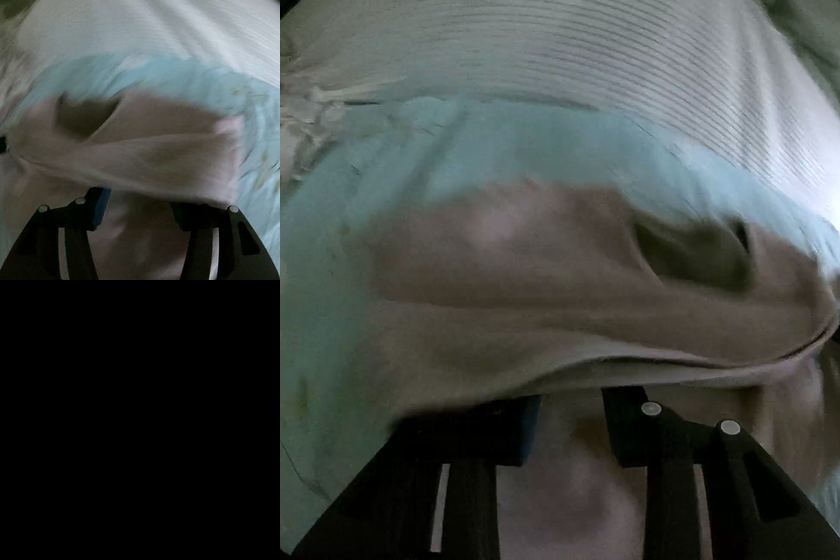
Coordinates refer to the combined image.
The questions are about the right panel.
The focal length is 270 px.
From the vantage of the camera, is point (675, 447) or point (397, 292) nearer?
point (675, 447)

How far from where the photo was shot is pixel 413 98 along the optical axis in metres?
0.23

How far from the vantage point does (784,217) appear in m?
0.31

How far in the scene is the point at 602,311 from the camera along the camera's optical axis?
0.524ft

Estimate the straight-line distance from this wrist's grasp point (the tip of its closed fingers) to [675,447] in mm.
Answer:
76

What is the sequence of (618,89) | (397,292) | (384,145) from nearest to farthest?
(397,292) < (384,145) < (618,89)

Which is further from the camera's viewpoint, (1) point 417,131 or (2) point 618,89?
(2) point 618,89

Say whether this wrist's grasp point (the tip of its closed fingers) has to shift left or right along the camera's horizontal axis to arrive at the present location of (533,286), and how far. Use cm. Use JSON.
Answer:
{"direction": "left", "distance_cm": 2.2}

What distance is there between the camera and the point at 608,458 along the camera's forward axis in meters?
0.12

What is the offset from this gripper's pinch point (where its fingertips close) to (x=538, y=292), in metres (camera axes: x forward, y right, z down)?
(0.034, -0.018, -0.032)

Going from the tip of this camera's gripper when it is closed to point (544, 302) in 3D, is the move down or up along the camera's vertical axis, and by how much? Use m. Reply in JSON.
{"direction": "up", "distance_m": 0.026}

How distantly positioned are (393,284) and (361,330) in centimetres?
3.6

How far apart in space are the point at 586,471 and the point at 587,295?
4.19 inches

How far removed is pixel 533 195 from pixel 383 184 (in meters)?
0.13

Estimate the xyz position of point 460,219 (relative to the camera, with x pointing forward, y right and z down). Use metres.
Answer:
(0.180, -0.072, -0.044)

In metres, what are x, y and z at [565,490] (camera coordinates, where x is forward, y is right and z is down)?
(0.109, 0.002, 0.110)

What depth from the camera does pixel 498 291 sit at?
0.520 feet

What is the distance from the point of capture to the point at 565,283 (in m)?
0.17

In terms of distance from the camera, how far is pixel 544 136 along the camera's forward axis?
0.24 meters

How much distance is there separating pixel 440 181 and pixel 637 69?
0.26 m

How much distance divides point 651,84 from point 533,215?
23.9 cm

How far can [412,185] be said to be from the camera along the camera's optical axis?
0.18 meters

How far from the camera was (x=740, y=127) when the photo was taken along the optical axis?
27.9 cm

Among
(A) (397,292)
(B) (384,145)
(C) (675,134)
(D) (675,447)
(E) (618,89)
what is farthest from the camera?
(C) (675,134)

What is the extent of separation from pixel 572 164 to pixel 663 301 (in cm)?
14.5

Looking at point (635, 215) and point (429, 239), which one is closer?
point (429, 239)

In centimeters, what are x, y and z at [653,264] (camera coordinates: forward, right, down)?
(19.9, 7.3, -1.3)
